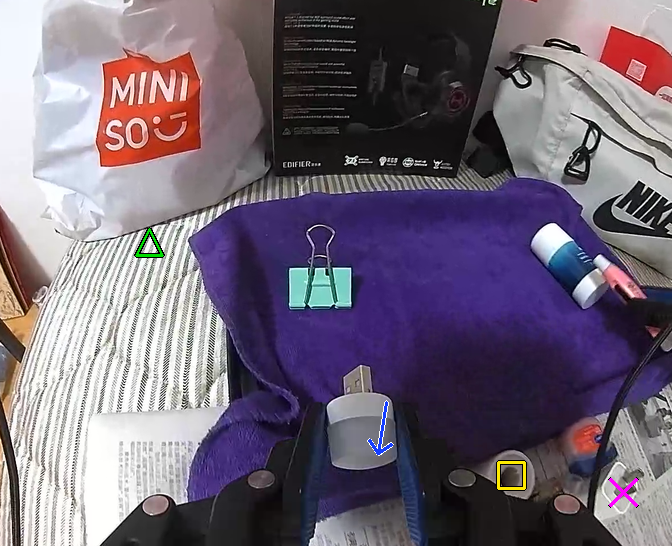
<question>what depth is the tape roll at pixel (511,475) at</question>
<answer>0.132 m, roughly.</answer>
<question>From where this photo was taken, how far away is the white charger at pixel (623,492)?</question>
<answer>It's roughly 0.114 m from the lens.</answer>
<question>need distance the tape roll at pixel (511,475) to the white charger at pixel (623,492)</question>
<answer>Somewhere around 0.080 m.</answer>
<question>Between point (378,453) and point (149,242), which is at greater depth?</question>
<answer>Looks like point (149,242).</answer>
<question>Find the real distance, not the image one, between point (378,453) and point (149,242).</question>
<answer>Roughly 0.279 m in a straight line.</answer>
